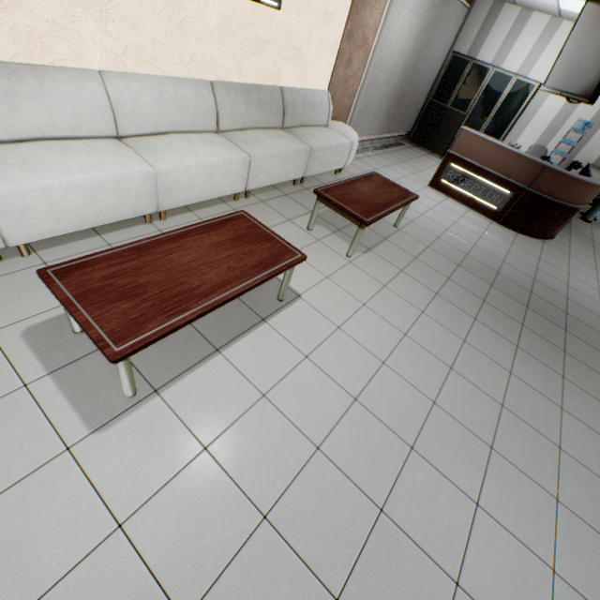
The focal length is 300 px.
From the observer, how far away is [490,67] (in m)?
7.17

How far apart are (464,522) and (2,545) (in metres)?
2.42

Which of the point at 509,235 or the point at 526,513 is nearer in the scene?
the point at 526,513

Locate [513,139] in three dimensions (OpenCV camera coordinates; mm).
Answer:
(5607, -4227, 7887)

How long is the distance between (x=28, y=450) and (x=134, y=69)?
3347 mm

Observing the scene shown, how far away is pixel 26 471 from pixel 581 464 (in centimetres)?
380

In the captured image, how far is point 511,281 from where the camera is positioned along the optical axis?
439cm

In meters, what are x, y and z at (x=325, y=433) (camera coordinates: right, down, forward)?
(0.18, 0.91, 2.04)

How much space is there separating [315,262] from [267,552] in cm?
259

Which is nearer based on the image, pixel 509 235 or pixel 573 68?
pixel 573 68

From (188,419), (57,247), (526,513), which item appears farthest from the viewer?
(57,247)

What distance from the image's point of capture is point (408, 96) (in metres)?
7.40

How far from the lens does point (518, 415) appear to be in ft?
8.59

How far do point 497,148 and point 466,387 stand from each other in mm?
5035

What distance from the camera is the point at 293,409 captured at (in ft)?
6.91

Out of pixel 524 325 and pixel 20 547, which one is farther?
pixel 524 325

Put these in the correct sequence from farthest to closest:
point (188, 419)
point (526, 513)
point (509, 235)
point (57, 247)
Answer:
point (509, 235) > point (57, 247) > point (526, 513) > point (188, 419)

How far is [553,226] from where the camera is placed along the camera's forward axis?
19.1 feet

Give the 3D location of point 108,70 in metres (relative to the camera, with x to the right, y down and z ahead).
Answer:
(-1.78, -2.13, 2.79)

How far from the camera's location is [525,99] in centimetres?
705

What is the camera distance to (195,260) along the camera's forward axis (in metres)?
2.12

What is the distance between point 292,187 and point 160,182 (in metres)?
2.26

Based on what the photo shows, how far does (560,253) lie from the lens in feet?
19.0
